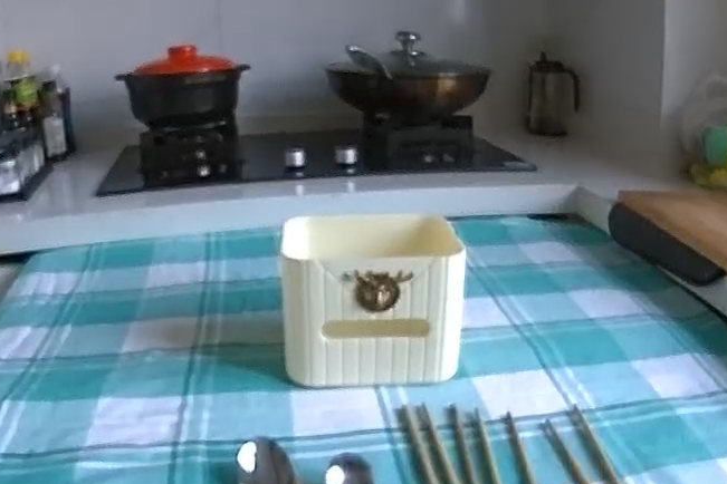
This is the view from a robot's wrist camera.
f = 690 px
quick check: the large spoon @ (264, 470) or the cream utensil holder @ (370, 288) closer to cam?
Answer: the large spoon
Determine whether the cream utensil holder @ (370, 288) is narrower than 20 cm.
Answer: yes
